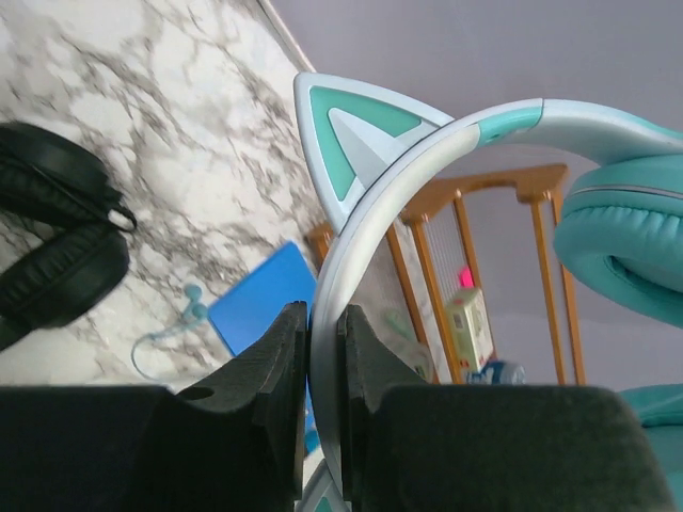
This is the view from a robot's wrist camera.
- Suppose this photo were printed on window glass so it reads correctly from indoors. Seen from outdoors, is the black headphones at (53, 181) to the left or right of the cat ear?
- Right.
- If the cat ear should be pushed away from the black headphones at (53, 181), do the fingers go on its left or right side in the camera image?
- Left.
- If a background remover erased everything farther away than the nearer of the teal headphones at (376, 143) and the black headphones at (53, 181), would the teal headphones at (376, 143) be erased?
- No.
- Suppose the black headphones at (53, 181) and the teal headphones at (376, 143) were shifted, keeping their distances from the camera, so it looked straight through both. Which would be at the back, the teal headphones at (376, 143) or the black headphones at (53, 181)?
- The black headphones.
